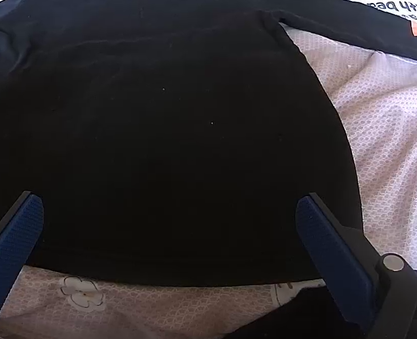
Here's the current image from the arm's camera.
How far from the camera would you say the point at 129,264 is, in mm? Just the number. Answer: 179
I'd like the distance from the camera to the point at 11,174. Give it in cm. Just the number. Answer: 20.0
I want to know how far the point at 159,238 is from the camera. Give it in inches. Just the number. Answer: 7.3
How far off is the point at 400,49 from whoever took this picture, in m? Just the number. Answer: 0.317
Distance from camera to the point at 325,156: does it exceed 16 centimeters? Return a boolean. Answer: True
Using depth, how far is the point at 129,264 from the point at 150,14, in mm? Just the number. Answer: 300
